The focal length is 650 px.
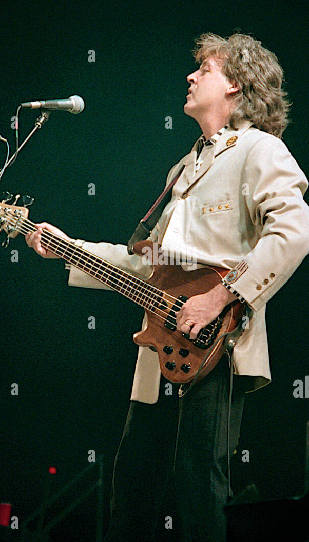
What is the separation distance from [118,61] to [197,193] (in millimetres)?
868

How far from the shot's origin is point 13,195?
2.94 m

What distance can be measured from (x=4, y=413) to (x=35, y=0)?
191cm

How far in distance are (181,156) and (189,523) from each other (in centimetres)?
158

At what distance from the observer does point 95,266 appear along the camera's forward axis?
2522 millimetres

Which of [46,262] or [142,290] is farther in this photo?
[46,262]

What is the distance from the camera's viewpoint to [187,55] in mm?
2989

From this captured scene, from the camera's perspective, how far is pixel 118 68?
3009 mm

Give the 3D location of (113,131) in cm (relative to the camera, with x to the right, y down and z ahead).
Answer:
(-19, -65, 302)

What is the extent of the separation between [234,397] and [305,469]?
0.68m

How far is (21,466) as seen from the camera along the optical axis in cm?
291

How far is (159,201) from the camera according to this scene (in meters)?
2.65

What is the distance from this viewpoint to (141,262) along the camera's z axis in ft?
8.68

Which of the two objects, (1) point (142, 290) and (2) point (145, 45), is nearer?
(1) point (142, 290)

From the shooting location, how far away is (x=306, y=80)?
2.88 meters

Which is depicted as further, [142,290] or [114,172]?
[114,172]

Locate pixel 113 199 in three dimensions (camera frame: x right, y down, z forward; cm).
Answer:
(-19, -33, 303)

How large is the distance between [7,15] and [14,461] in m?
2.05

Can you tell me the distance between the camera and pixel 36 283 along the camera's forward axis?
305 centimetres

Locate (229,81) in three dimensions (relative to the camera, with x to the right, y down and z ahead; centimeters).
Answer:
(31, -78, 267)

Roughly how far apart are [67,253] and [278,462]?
132 cm
